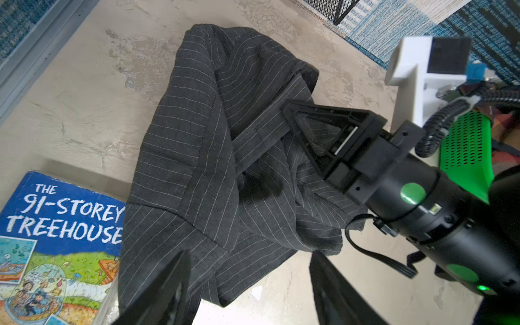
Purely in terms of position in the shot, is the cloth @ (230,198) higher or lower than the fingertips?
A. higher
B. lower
A
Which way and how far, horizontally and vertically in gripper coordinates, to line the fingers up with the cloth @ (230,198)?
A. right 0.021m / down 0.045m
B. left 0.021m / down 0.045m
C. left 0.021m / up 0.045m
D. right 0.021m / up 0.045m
B
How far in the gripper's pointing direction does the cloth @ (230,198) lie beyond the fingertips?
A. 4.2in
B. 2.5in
A
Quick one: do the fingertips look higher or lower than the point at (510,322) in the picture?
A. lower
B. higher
B
